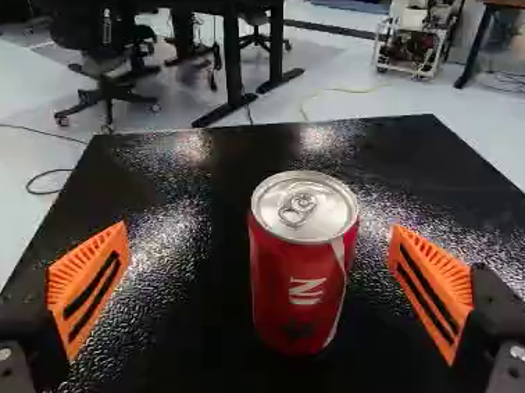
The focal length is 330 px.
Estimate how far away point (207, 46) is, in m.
3.360
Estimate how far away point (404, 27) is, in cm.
256.1
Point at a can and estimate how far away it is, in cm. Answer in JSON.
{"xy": [304, 211], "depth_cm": 16.7}
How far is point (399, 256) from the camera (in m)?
0.171
